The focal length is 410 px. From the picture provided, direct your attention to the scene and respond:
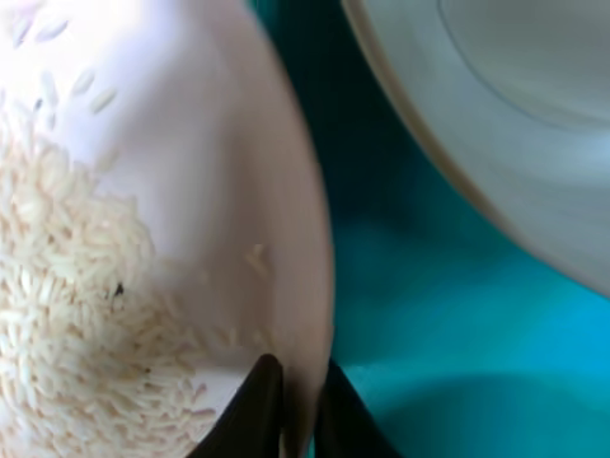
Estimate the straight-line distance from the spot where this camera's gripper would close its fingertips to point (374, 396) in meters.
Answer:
0.026

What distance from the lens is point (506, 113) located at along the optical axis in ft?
0.295

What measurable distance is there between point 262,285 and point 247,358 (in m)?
0.019

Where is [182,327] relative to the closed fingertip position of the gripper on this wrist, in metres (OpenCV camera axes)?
(-0.028, -0.010, 0.004)

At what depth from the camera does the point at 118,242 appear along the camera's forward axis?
95 mm

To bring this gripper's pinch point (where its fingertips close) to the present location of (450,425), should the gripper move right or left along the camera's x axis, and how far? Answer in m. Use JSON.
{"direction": "right", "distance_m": 0.041}

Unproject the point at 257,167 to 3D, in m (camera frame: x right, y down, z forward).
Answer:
(-0.011, -0.014, 0.093)

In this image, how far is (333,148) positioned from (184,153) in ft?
0.109

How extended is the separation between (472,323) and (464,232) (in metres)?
0.024

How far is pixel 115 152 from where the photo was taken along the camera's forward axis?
91 millimetres

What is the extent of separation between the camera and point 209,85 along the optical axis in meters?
0.089

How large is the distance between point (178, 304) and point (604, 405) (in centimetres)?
11.2

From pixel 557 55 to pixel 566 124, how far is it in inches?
0.57

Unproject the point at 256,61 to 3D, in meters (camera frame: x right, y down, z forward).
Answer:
(-0.011, -0.036, 0.088)

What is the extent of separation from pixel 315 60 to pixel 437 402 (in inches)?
3.53

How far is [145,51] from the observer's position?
0.087 m

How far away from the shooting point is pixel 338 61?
8.8 centimetres

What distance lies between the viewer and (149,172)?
0.306ft

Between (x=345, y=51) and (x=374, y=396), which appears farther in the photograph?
(x=374, y=396)

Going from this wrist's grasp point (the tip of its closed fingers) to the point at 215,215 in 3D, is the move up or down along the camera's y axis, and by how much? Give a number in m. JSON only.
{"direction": "up", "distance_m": 0.037}

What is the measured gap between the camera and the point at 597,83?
0.288ft

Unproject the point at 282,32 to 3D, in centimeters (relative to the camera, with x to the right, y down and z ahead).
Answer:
(-0.5, -4.1, 8.7)

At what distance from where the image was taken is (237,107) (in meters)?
0.090
